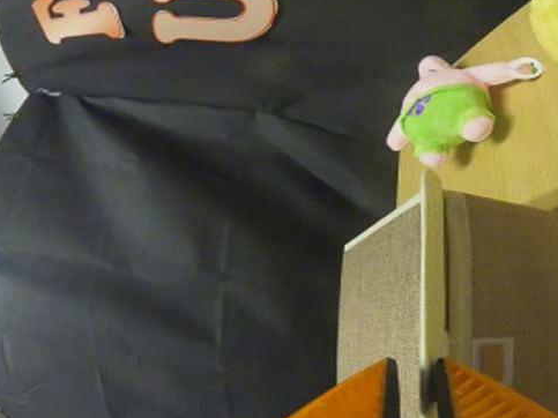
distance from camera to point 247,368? 73.5 cm
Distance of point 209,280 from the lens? 77.0 cm
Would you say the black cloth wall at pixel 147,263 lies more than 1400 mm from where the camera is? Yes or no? no
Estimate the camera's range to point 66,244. 74.3 cm
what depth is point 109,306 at 72.9 cm
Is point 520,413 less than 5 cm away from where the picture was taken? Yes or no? no
